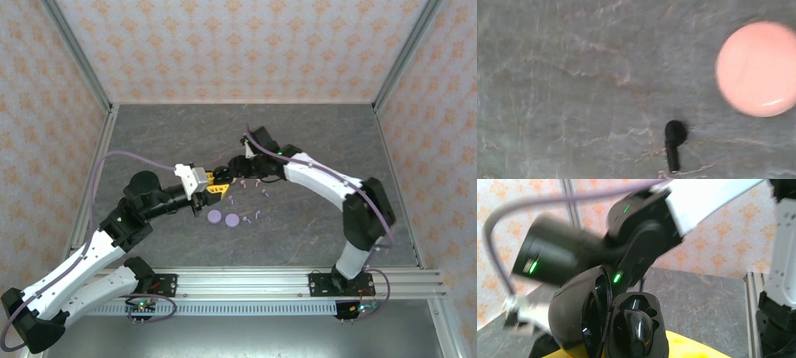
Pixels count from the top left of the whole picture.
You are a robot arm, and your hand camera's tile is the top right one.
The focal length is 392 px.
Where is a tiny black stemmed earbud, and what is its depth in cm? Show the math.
Pixel: (674, 143)
Edges: (676, 120), (676, 172)
Apparent size = 172 - 120 = 52 px
True size ≈ 3.2 cm
Distance from the camera = focal length · true size / apparent size = 392 · 3.2 / 52 = 24.1 cm
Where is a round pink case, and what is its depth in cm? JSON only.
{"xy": [764, 68], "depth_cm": 19.8}
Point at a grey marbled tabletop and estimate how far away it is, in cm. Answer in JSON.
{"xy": [509, 3], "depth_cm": 31.7}
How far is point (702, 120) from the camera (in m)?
0.234
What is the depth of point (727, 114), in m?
0.227
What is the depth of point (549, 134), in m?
0.291
